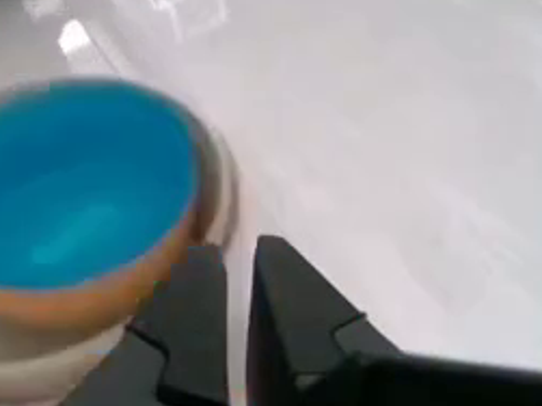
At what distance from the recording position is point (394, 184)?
1.451ft

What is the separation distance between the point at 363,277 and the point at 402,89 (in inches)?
6.52

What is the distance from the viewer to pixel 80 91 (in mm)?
352

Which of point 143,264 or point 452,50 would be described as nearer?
point 143,264

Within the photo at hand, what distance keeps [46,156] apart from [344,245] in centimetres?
17.4

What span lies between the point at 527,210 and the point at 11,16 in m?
0.505

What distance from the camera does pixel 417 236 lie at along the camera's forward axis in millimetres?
411

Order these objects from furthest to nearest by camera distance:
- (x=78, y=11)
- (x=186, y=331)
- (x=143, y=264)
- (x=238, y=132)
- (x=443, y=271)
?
(x=78, y=11) > (x=238, y=132) > (x=443, y=271) > (x=143, y=264) > (x=186, y=331)

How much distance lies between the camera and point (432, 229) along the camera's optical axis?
41.4 centimetres

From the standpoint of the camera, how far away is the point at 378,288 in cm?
39.0

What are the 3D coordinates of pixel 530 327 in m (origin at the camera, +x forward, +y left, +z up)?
(0.364, -0.118, -0.057)

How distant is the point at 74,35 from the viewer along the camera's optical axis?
0.622 meters

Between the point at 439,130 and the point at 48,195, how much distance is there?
0.828 ft

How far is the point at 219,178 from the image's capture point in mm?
321

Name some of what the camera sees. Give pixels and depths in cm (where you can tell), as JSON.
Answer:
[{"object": "salmon-orange bowl", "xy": [74, 292]}, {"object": "blue bowl", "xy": [55, 195], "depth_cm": 35.3}]

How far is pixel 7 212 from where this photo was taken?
0.342 meters

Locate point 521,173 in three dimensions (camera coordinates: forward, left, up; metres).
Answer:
(0.436, -0.139, 0.018)

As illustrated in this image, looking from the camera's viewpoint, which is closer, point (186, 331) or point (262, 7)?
point (186, 331)
